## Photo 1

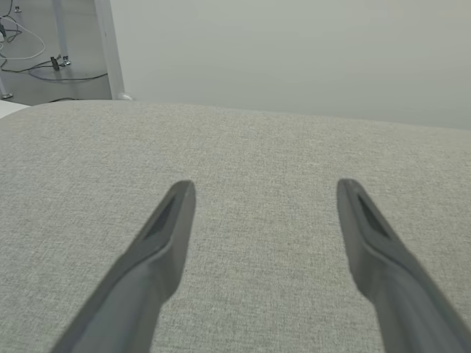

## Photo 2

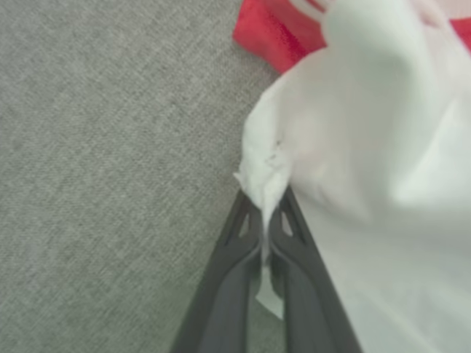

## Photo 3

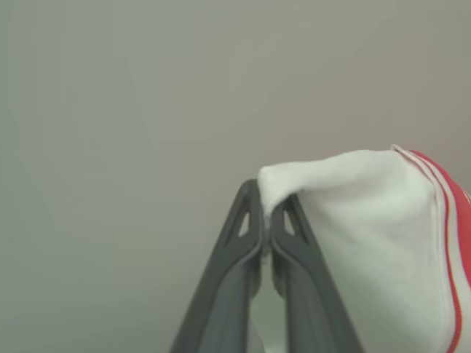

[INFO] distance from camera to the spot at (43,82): 31.9 cm.
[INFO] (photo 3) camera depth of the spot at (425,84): 37.0 cm.
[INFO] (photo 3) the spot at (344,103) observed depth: 36.6 cm.
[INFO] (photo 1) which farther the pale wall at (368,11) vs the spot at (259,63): The spot at (259,63).
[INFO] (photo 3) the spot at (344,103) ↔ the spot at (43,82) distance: 29.0 cm.
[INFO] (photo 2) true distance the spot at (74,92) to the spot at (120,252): 5.5 cm.
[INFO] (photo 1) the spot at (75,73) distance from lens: 145.0 cm.
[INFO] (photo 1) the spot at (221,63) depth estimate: 63.5 cm.
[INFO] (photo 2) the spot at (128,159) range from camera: 11.5 cm.
